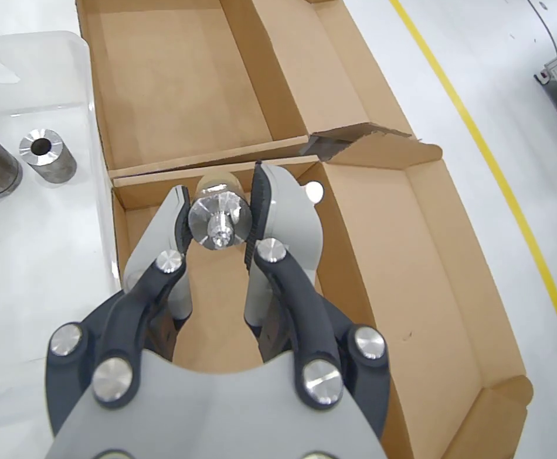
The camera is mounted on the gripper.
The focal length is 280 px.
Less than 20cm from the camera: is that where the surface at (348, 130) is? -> No
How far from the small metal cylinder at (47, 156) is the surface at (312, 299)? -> 27.2cm
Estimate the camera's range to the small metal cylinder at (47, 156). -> 21.8cm
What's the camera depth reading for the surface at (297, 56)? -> 35.3cm
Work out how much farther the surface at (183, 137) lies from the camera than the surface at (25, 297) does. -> 8.3cm
